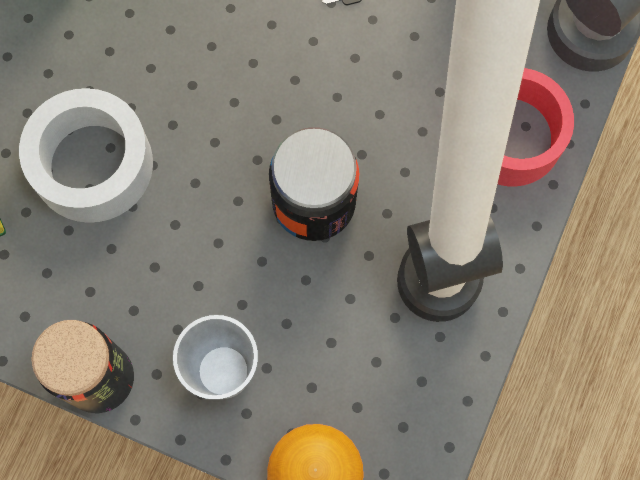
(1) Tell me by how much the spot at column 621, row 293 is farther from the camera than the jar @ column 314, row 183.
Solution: 89.3 cm more distance.
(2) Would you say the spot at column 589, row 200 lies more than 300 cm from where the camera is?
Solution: No.
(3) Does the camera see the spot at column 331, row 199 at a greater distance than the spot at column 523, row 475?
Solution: No.
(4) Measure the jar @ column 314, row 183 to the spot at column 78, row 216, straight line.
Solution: Approximately 22.6 cm.
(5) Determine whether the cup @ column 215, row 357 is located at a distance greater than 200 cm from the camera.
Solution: No.
